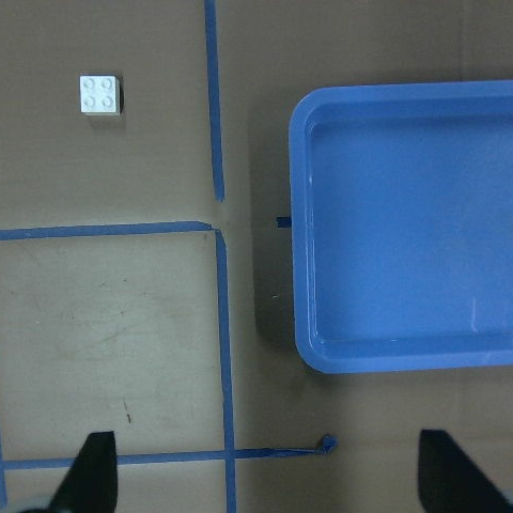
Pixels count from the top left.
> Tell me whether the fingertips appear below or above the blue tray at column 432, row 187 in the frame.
The fingertips appear below the blue tray at column 432, row 187 in the frame.
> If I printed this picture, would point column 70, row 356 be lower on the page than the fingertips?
No.
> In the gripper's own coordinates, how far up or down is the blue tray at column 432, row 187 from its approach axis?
3.5 inches up in the tool frame.
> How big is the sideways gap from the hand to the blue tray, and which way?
Estimate: 7.1 inches right.
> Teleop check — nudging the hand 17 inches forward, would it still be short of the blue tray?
No.
